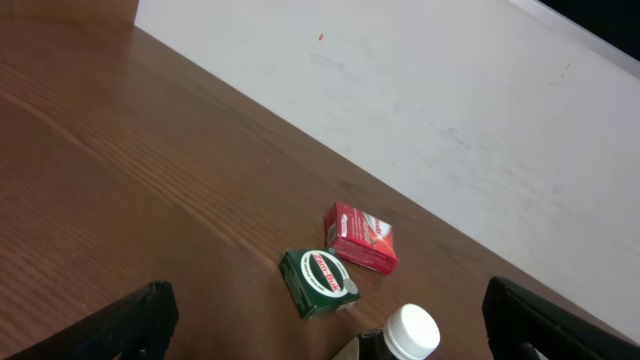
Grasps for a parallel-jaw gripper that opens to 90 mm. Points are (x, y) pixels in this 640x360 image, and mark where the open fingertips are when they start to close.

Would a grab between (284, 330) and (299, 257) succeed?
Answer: No

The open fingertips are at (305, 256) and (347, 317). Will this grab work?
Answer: Yes

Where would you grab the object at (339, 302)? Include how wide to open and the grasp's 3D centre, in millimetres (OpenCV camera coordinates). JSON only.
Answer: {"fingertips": [[276, 255], [333, 325]], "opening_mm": 88, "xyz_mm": [-20, 106, 317]}

